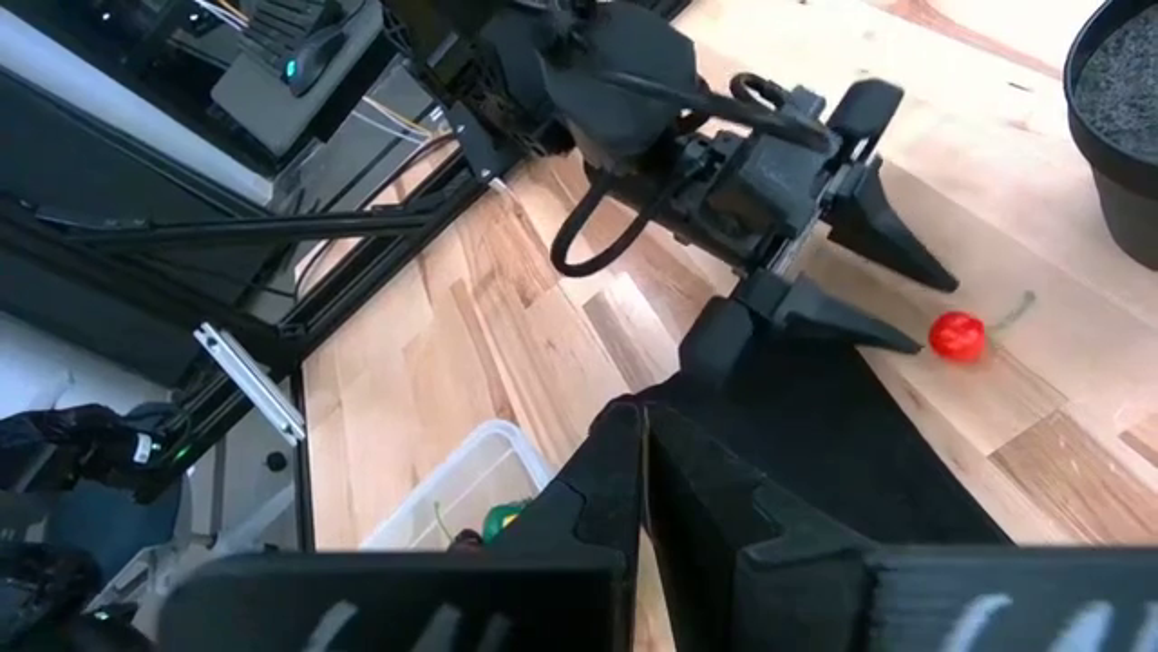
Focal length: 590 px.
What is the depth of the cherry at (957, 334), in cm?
30.1
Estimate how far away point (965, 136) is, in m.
0.35
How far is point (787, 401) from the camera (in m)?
0.33
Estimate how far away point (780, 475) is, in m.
0.31
